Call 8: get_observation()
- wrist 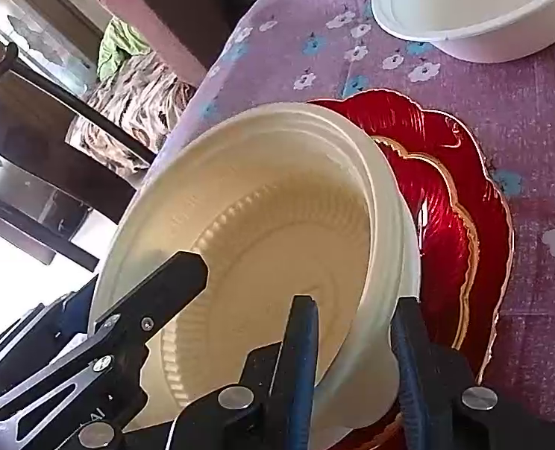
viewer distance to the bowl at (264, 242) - 211 millimetres
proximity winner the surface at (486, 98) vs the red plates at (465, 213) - the red plates at (465, 213)
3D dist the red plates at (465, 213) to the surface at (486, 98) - 99 millimetres
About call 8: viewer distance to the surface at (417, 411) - 77 millimetres
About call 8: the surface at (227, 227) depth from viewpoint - 220 millimetres
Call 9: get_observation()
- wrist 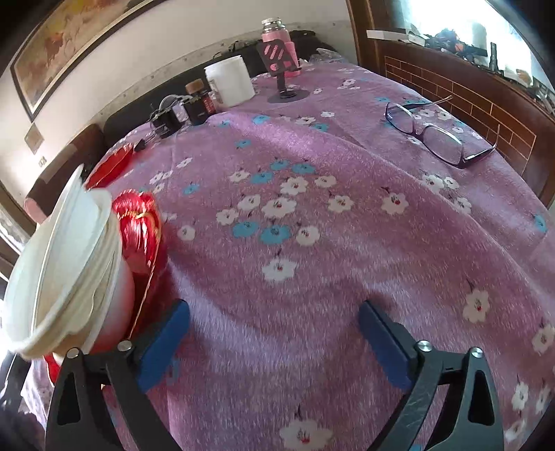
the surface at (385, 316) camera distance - 88 millimetres
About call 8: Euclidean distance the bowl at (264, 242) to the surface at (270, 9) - 351 millimetres
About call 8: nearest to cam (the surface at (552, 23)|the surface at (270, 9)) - the surface at (552, 23)
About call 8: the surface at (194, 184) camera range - 216 millimetres
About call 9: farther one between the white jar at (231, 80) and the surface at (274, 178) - the white jar at (231, 80)
